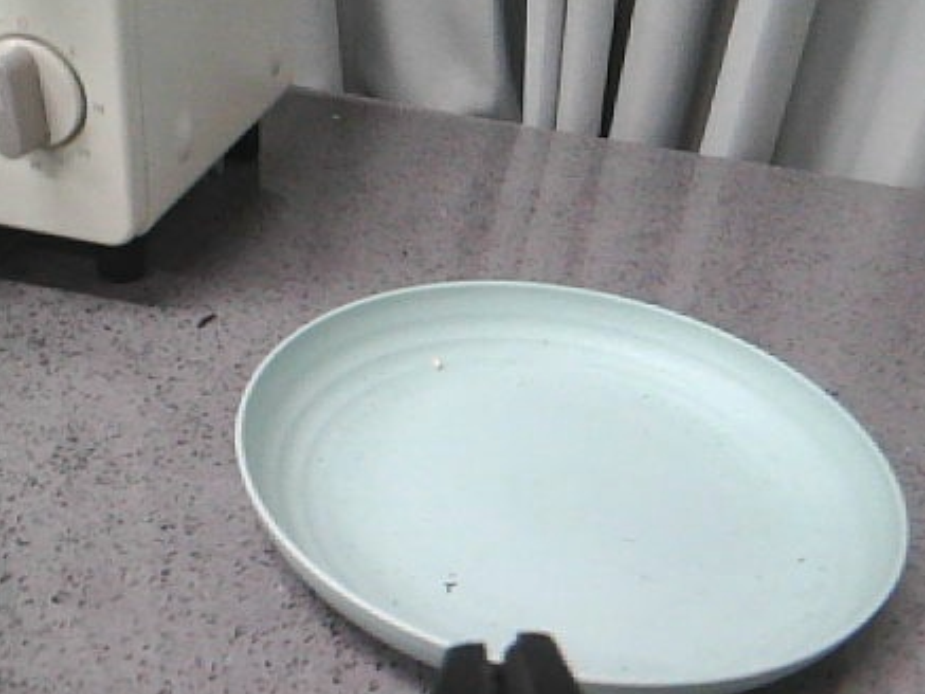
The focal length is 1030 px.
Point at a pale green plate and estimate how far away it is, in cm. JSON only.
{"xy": [487, 462], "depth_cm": 33.9}
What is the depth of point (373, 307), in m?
0.369
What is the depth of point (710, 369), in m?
0.386
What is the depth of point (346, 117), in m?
0.609
